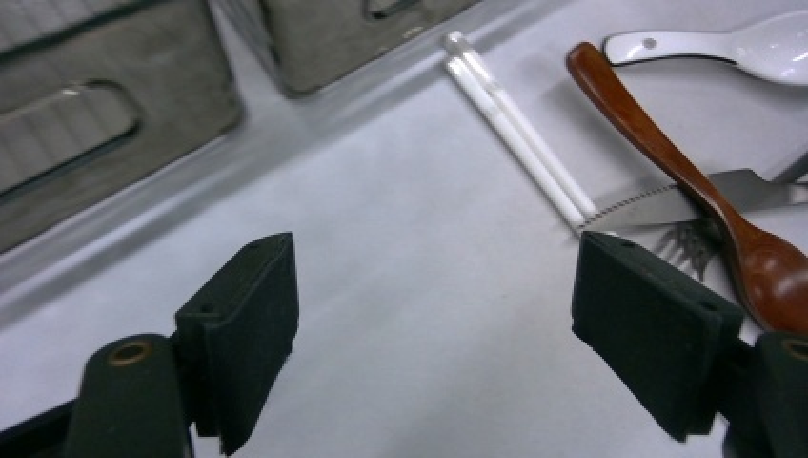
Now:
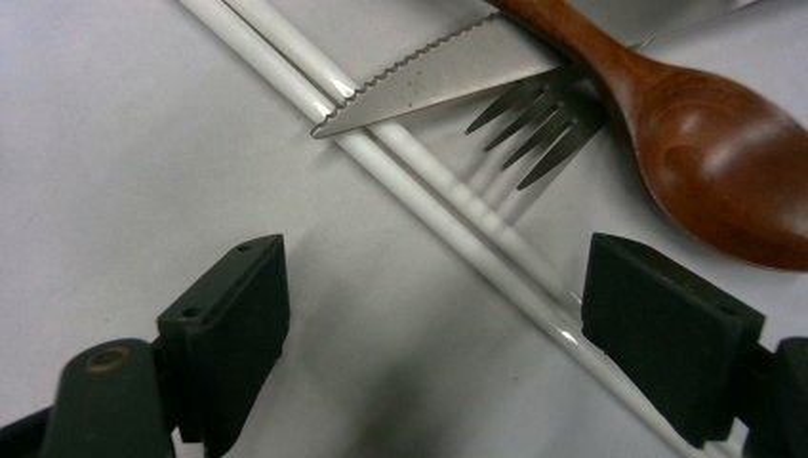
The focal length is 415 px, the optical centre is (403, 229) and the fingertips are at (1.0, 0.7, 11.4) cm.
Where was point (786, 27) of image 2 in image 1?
out of view
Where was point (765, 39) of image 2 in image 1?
[800, 223]
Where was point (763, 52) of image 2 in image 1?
[797, 229]
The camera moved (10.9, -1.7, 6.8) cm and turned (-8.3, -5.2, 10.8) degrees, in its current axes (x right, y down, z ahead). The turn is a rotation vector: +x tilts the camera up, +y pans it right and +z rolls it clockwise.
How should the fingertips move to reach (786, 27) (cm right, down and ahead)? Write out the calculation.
In image 1: out of view, so can't triangulate
Depth ≈ 12.0 cm
Right of the camera = (x − centre x) × depth / focal length = (786 − 403) × 12.0 / 415 = 11.1 cm
Down from the camera = (y − centre y) × depth / focal length = (27 − 229) × 12.0 / 415 = -5.8 cm
Offset = (right, down, depth) − fingertips = (11.1, -5.8, 12.0) − (1.0, 0.7, 11.4) = (10.1, -6.5, 0.6) cm
Between the fingers? no
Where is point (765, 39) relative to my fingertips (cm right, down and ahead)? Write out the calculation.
In image 1: (800, 223)
Lens distortion: small
Corrected for the turn = (800, 223) rotated by (8.3, 5.2, -10.8) degrees = (876, 70)
Shift in x = 876 − 765 = 111 px
Pixels from centre = 876 − 403 = 473 px
Depth = (focal length × move right − pixels from centre × move ahead) / shift = (415 × 10.9 − 473 × 6.8) / 111 = (4523.5 − 3216.4) / 111 = 1307.1 / 111 = 11.8 cm
Right of the camera = (x − centre x) × depth / focal length = (765 − 403) × 11.8 / 415 = 10.3 cm
Down from the camera = (y − centre y) × depth / focal length = (39 − 229) × 11.8 / 415 = -5.4 cm
Offset = (right, down, depth) − fingertips = (10.3, -5.4, 11.8) − (1.0, 0.7, 11.4) = (9.3, -6.1, 0.4) cm
Between the fingers? no
